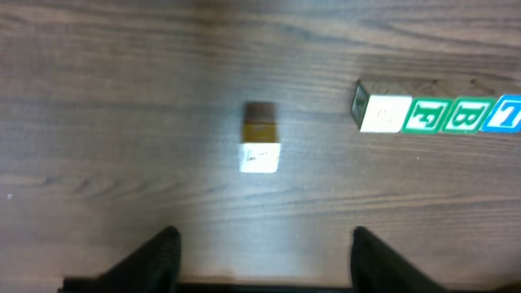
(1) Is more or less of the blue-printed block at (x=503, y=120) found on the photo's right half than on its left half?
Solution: more
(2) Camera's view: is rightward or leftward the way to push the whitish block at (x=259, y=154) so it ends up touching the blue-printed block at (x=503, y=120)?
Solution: rightward
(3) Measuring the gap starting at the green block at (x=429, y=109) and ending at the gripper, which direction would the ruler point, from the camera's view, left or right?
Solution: left
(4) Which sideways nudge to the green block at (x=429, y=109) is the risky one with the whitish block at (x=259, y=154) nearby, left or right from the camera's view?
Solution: left
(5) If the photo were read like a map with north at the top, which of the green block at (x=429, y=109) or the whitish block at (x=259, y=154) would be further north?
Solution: the green block
